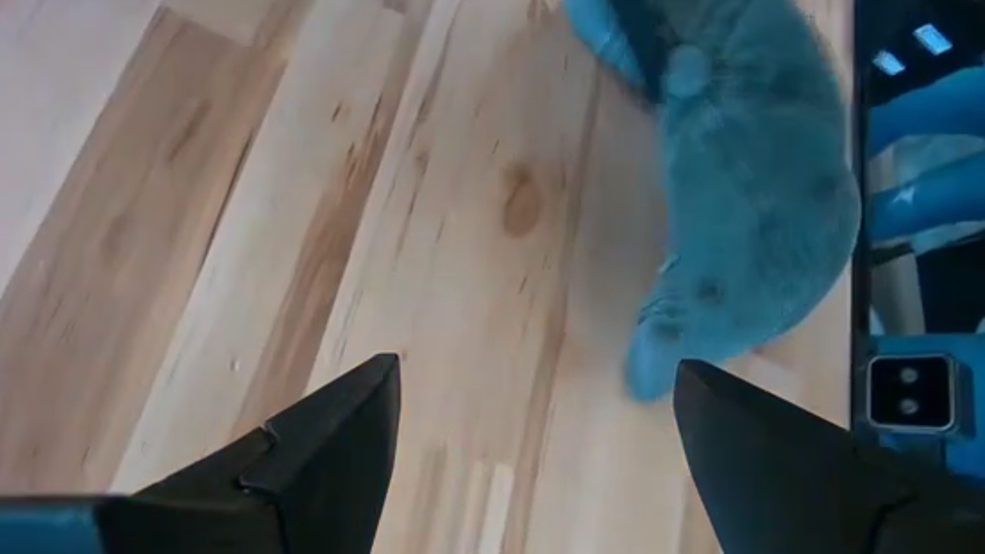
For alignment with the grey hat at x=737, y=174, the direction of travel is right.
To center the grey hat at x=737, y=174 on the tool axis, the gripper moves 2.8 inches right and 0.9 inches up.
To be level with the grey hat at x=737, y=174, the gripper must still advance 4.1 inches.
